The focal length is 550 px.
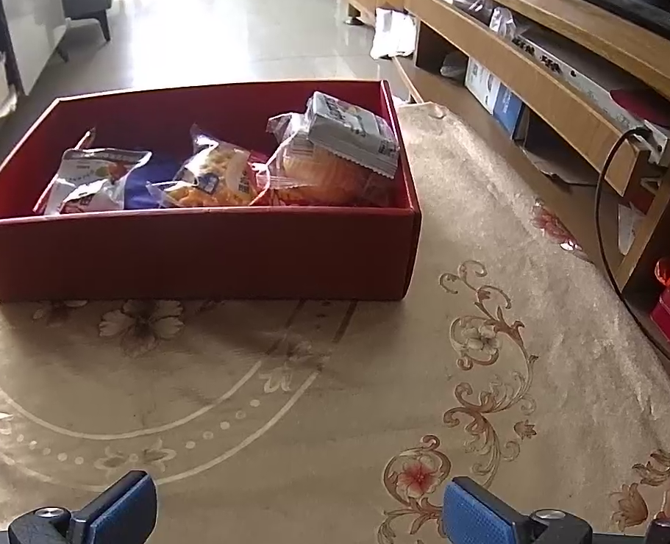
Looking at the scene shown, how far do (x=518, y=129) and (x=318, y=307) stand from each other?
625 mm

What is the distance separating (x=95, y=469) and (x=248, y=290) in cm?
13.8

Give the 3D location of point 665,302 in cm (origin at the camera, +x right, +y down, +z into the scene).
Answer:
(36.0, 2.0, 52.1)

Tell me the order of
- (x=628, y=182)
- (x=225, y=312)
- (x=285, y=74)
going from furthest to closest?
(x=285, y=74) → (x=628, y=182) → (x=225, y=312)

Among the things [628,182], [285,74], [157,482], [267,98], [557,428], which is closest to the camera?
[157,482]

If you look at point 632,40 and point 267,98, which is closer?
point 267,98

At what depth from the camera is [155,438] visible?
0.26 m

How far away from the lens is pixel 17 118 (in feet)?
3.87

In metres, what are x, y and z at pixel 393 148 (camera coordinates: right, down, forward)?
(0.036, -0.076, 0.329)

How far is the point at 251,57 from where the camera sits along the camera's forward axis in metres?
1.44

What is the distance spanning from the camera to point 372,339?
316mm

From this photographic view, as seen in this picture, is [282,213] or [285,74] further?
[285,74]

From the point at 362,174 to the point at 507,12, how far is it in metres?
0.52

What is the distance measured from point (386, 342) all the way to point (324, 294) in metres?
0.05

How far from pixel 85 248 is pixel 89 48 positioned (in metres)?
1.63

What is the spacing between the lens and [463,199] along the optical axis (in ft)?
1.38

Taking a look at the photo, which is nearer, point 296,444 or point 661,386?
point 296,444

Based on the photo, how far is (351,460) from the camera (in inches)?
10.21

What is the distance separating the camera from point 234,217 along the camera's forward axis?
29.0 centimetres

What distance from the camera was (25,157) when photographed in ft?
1.18

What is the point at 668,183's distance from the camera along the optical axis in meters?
0.48

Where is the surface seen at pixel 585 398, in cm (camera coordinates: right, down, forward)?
(14.7, 6.9, 29.0)

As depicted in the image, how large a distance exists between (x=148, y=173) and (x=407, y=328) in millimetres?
209
